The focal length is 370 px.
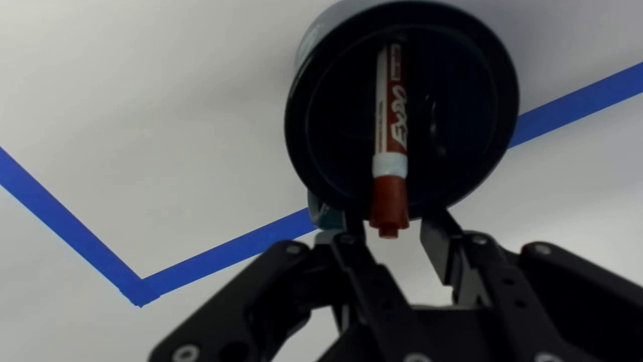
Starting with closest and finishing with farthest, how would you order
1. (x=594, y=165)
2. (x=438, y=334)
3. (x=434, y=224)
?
(x=438, y=334), (x=434, y=224), (x=594, y=165)

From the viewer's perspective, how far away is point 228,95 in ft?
0.79

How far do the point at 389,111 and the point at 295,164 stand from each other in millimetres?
56

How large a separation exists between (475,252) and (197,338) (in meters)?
0.09

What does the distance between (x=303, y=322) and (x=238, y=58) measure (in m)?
0.17

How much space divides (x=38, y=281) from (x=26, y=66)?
19.0cm

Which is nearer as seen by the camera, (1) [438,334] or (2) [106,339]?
(1) [438,334]

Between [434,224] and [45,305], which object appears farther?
[45,305]

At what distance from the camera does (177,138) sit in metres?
0.26

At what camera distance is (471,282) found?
108mm

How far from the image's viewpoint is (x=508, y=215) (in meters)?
0.32

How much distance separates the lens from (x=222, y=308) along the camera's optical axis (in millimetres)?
92

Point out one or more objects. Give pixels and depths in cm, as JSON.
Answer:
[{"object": "marker", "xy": [391, 120], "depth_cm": 18.4}, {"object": "cup", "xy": [506, 100], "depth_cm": 16.2}]

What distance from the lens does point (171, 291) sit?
332 millimetres

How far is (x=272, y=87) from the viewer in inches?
9.53

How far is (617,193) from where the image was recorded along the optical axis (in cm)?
32.0

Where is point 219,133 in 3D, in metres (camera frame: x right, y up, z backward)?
(-0.072, 0.034, -0.256)

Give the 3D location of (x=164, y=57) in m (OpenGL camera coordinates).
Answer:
(-0.098, 0.077, -0.226)
